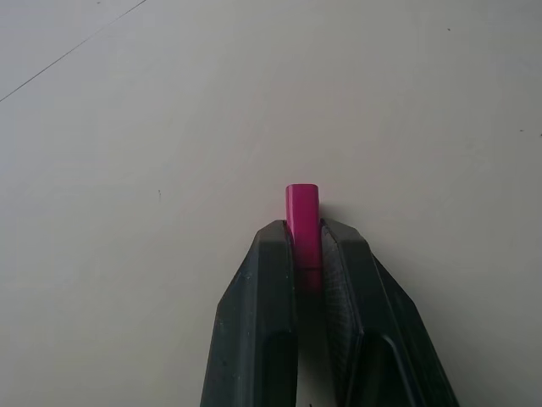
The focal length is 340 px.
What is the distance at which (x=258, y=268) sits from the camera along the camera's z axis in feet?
0.227

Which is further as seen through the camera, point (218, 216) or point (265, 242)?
point (218, 216)

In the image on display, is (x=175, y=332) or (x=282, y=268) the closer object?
(x=282, y=268)

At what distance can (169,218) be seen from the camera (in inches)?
4.29

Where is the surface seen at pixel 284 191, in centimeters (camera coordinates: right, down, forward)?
(0.4, -0.5, 11.3)

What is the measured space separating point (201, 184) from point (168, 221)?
0.017 meters

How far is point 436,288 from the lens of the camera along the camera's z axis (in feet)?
0.315

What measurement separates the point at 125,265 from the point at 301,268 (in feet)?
0.177

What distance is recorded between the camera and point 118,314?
0.095 m

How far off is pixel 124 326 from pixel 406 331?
7.5 cm

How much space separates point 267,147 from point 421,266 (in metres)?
0.064

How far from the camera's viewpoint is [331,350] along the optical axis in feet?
0.244

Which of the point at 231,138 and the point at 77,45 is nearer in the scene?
the point at 231,138

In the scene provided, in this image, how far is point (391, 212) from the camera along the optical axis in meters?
0.108

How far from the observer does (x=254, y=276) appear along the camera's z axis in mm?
68

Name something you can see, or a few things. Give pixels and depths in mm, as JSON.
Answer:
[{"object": "red cap", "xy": [304, 222], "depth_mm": 92}]

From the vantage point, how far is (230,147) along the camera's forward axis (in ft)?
0.397

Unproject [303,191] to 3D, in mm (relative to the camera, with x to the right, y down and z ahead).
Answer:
(9, -4, 97)
